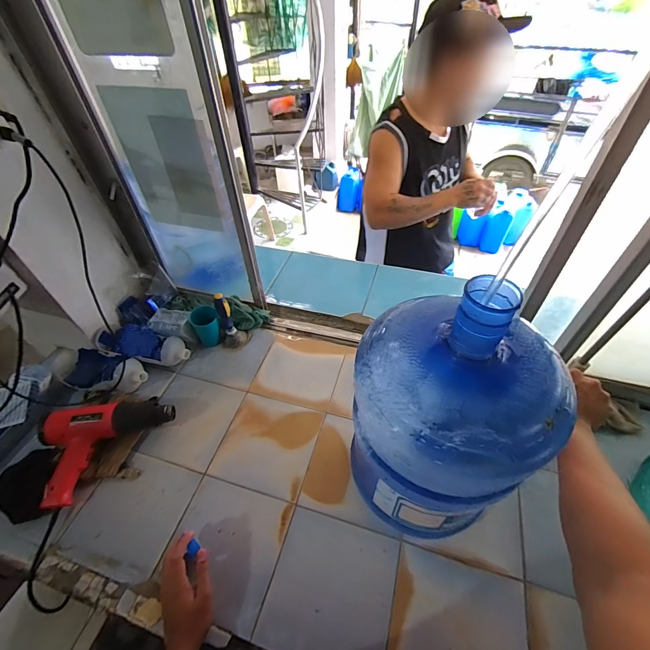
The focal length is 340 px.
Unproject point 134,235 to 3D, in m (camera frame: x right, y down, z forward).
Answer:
(-0.535, -0.250, 0.942)

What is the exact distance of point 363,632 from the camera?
53.1 centimetres

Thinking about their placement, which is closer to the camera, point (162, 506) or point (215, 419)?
point (162, 506)

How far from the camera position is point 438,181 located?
1179 millimetres

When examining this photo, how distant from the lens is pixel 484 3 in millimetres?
853

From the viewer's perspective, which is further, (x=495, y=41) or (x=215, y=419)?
(x=495, y=41)

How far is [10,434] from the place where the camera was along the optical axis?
76.3 centimetres

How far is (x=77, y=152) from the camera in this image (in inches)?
30.20

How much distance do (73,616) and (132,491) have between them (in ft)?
4.812

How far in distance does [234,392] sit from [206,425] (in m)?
0.098

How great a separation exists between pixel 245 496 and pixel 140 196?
2.519 ft

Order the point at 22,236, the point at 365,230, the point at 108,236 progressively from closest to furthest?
the point at 22,236 → the point at 108,236 → the point at 365,230

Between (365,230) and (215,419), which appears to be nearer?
(215,419)

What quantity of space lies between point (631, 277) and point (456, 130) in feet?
2.718

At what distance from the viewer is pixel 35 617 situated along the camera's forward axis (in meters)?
1.453

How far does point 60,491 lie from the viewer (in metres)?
0.665

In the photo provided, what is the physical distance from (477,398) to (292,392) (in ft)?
1.773

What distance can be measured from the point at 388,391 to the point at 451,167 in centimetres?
107.7

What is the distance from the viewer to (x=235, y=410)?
2.647 feet

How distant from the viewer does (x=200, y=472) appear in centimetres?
71.0

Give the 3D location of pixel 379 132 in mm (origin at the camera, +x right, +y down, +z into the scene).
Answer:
(168, -596, 1038)

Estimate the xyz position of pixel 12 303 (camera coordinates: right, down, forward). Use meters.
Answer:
(-0.678, -0.046, 0.729)

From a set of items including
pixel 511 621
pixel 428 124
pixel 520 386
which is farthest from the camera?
pixel 428 124
